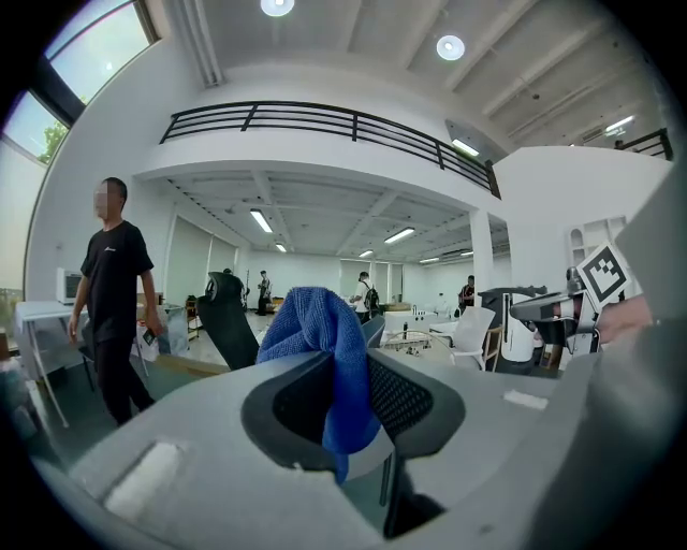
the point at (311, 221) distance from lens	385 cm.
sensor-to-point at (411, 345) distance	170 cm.
the point at (318, 206) camera depth	297 cm.
the point at (376, 199) observed depth	266 cm.
more remote of the point at (490, 218) and the point at (448, 281)	The point at (448, 281).
